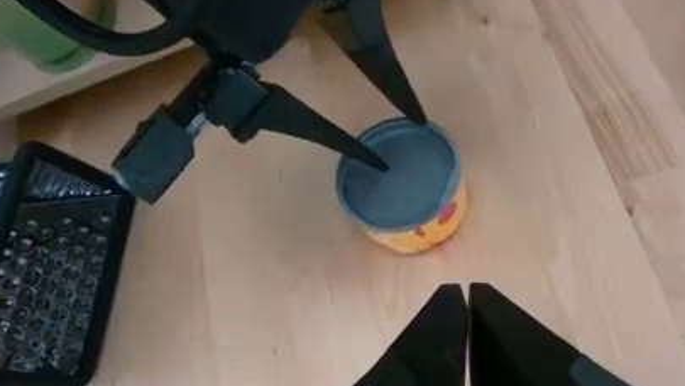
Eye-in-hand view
Operator: How far does the camera sit from the spot at pixel (x=153, y=293)?
Robot: It's 34.6 cm away.
Operator: Measure the straight-line distance from the spot at pixel (x=609, y=253) to the spot at pixel (x=284, y=198).
Robot: It comes to 18.6 cm.
Operator: Which of the spot at pixel (x=61, y=303) or the spot at pixel (x=542, y=349) is the shorter distance from the camera?
Robot: the spot at pixel (x=542, y=349)
Operator: Estimate the camera's range to the spot at pixel (x=284, y=198).
Robot: 33.6 cm.
